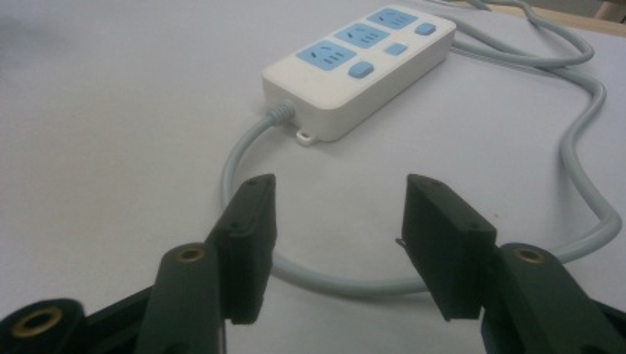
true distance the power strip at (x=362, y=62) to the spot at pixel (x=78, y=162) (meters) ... 0.202
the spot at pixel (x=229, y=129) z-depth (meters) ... 0.229
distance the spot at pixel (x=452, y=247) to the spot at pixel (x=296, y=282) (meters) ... 0.098
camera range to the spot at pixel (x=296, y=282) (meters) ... 0.156
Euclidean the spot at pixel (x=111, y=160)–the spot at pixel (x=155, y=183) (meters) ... 0.042
